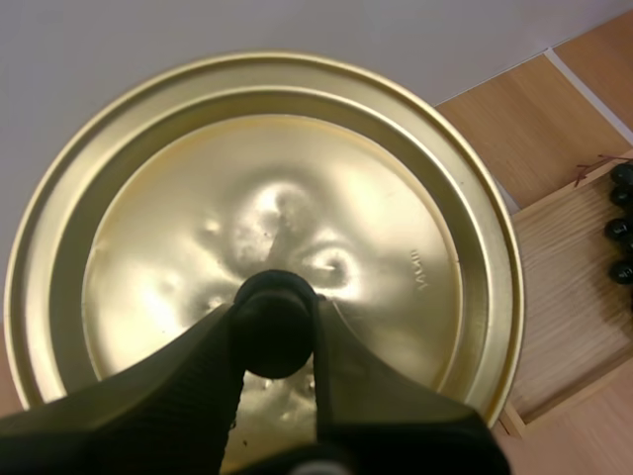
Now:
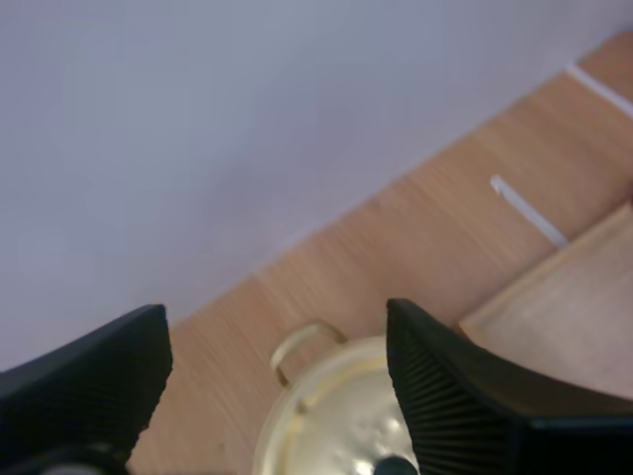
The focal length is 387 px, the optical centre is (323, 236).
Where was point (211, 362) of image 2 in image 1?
hidden
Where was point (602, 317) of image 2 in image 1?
[548, 348]
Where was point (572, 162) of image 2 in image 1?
[535, 230]
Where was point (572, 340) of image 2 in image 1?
[523, 363]
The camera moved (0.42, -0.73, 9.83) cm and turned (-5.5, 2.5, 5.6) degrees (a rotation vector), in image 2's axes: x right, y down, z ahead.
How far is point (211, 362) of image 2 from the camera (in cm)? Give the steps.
Match in image 1: hidden, so can't triangulate
Depth by eye ~ 26.0 cm
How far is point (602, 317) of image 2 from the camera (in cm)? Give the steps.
Match in image 1: (548, 348)
Lens distortion: small
With the camera's turn undone = (548, 348) rotated by (5.5, -2.5, -5.6) degrees = (529, 286)
Parallax in x = 529 - 602 = -73 px
Pixels from centre = 529 - 323 = 206 px
Depth = (focal length * move right - pixels from centre * move ahead) / parallax = (387 * 0.42 - 206 * 9.83) / (-73) = (162.54 - 2024.98) / (-73) = -1862.44 / (-73) = 25.5 cm
